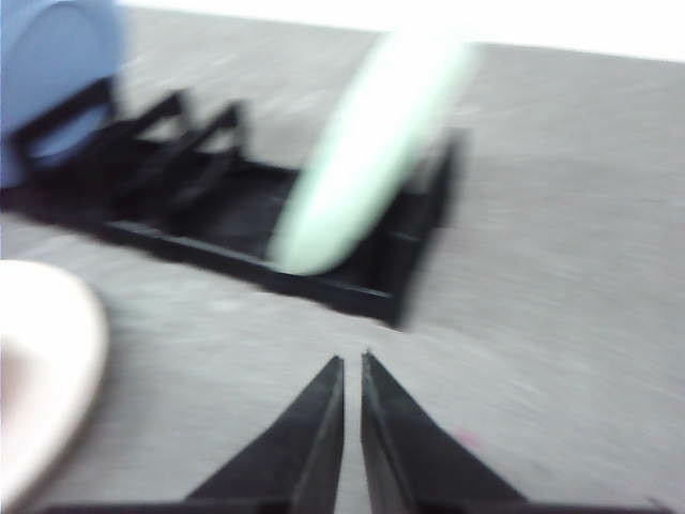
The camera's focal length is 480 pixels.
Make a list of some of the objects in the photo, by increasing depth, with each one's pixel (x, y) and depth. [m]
1. light green plate: [368, 149]; 0.199 m
2. black dish rack: [154, 182]; 0.304 m
3. white plate: [54, 330]; 0.306 m
4. blue plate: [51, 49]; 0.340 m

